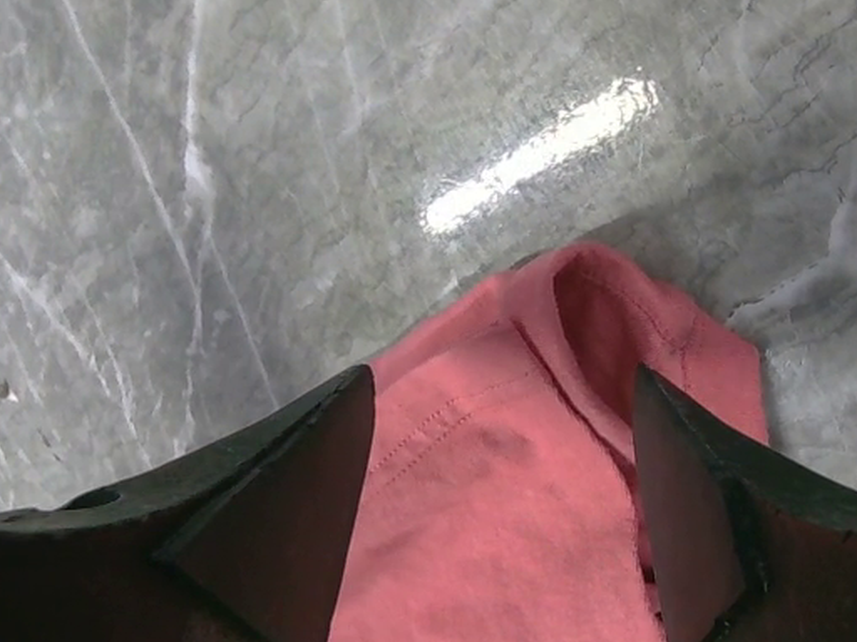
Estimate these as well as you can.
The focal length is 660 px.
How far do the arm's fingertips sit from the red cloth at <497, 589>? Give it in cm. Round it. Don't use digits.
=> Nine centimetres.
